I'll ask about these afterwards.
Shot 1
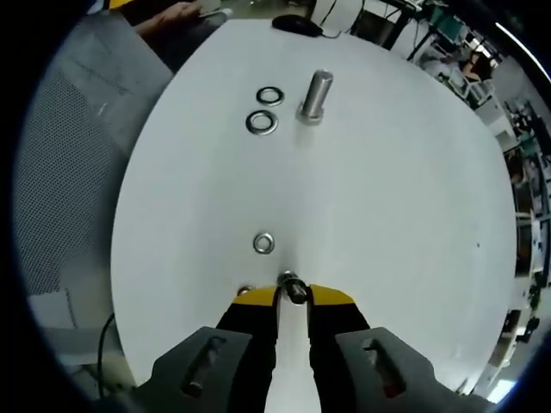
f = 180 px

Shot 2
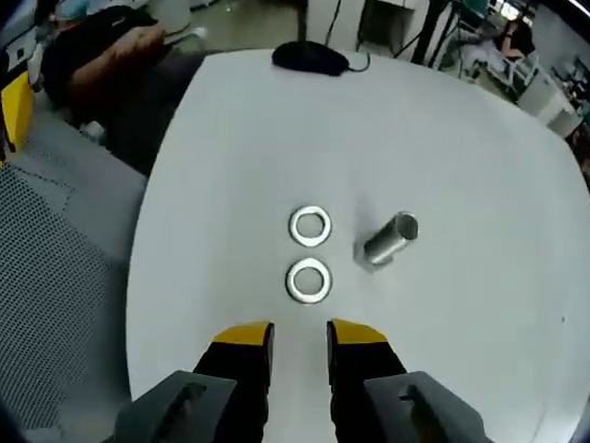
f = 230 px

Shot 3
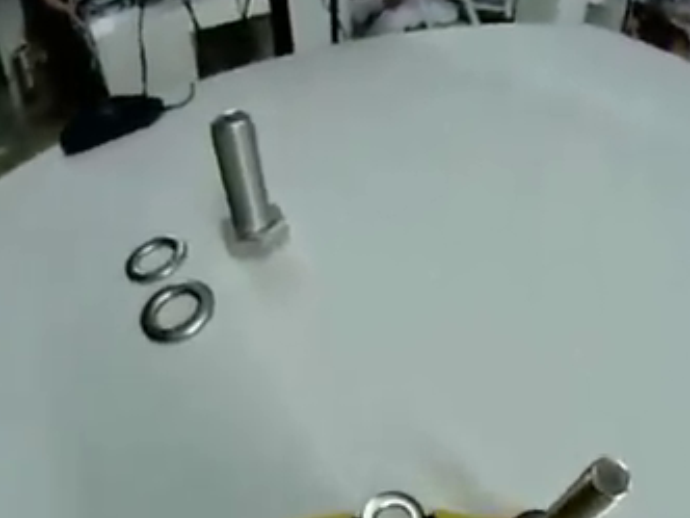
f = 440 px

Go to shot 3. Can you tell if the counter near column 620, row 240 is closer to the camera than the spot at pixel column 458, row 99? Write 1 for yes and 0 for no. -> 1
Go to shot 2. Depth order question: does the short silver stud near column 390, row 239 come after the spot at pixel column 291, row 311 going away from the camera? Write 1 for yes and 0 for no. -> 0
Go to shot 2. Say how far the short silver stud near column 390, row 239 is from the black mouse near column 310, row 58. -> The distance is about 274 millimetres.
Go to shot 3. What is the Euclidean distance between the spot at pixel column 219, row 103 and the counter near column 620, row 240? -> Around 367 millimetres, point to point.
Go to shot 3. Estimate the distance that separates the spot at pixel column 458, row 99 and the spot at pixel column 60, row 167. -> Just about 373 millimetres.
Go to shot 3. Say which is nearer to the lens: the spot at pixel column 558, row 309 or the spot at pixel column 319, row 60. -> The spot at pixel column 558, row 309 is the nearer one.
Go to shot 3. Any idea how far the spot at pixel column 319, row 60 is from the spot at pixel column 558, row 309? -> Best guess: 428 millimetres.
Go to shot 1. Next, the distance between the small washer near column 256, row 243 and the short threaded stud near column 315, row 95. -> About 156 millimetres, straight-line.
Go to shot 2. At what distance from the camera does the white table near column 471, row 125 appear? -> 255 millimetres or so.
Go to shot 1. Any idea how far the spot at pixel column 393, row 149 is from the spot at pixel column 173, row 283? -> About 304 millimetres, straight-line.
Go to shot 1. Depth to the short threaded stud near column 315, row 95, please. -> 158 millimetres.
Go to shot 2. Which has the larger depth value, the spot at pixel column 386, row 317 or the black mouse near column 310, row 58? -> Looks like the black mouse near column 310, row 58.
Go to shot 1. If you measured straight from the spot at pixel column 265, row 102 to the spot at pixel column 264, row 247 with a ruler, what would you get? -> Best guess: 167 millimetres.
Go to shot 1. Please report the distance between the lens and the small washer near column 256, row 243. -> Looks like 162 millimetres.
